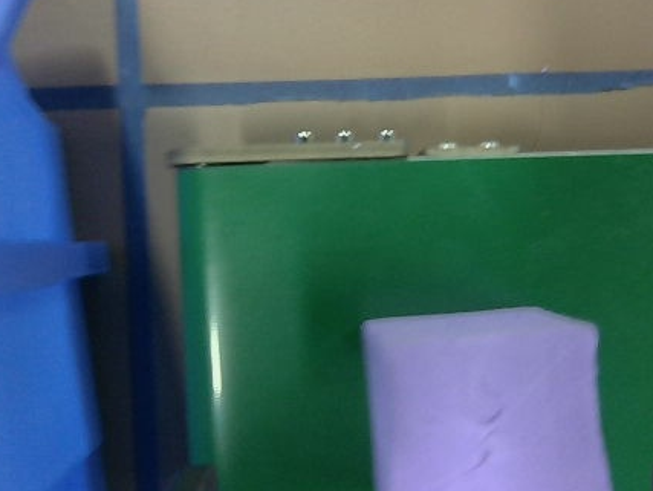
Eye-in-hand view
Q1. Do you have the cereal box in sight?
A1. No

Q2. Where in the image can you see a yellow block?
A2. I don't see any yellow block in this image.

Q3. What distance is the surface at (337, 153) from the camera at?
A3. 23.8 cm

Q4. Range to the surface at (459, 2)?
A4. 30.2 cm

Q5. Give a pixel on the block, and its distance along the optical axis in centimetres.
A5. (484, 439), 21.8 cm

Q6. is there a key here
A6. No

